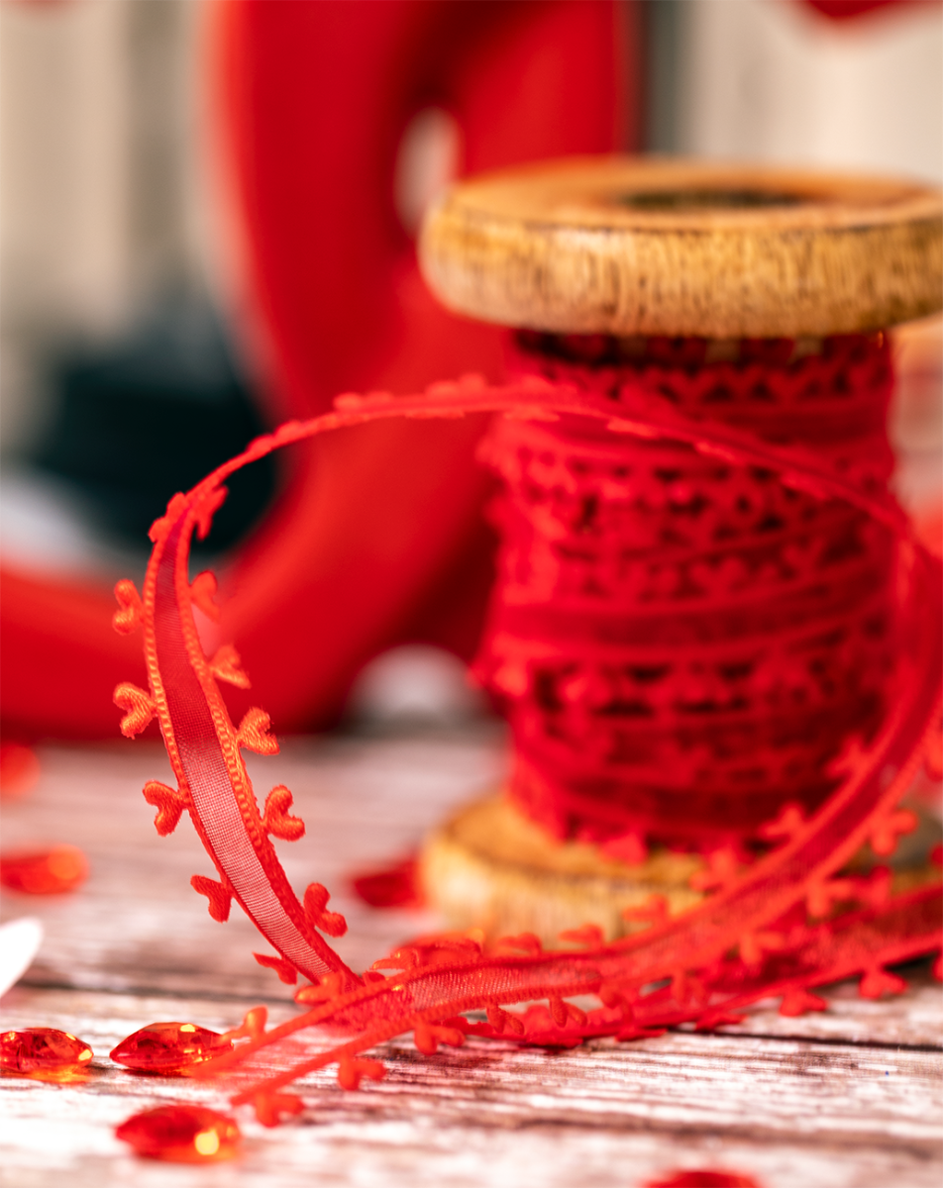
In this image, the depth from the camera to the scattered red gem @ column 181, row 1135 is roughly 19.3cm.
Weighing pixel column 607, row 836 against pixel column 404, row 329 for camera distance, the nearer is pixel column 607, row 836.
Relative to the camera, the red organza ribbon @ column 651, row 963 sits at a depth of 21.5cm.
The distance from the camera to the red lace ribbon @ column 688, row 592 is 21.9cm.
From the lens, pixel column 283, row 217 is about 27.5cm away.
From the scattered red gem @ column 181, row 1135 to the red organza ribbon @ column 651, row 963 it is 4.6cm.
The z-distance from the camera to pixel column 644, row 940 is 21.6cm.
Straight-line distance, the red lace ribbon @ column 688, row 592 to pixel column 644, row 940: 3.2cm.
